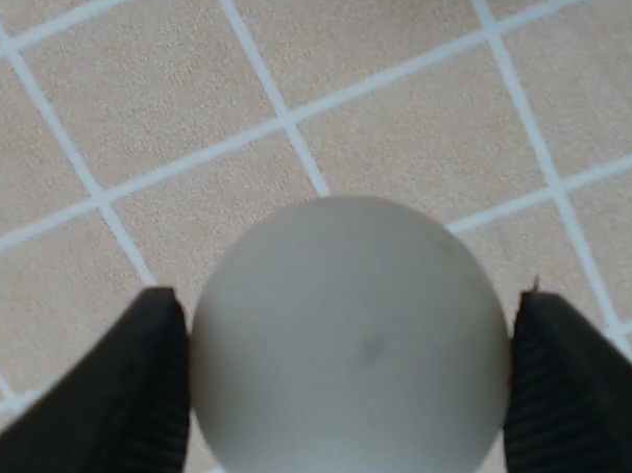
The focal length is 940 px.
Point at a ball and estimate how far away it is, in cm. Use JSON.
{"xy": [350, 343], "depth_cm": 10.0}
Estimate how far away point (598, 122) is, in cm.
19.5
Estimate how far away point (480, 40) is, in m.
0.190
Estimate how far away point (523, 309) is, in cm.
10.9
